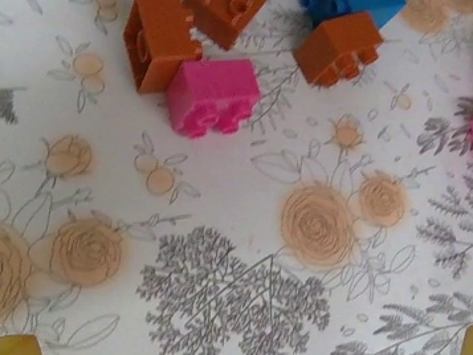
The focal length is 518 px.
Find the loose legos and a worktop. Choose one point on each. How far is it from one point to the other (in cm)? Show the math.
Loose legos: pixel (211, 96), depth ≈ 21.1 cm
Worktop: pixel (211, 300), depth ≈ 21.5 cm
Gap across the image ≈ 8.4 cm
Depth gap = 21.5 - 21.1 = 0.4 cm
Straight-line distance = √(gap across the image² + depth gap²) = √(8.4² + 0.4²) = 8.4 cm
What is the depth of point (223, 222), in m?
0.23
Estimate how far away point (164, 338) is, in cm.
20.3
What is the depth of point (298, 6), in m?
0.29
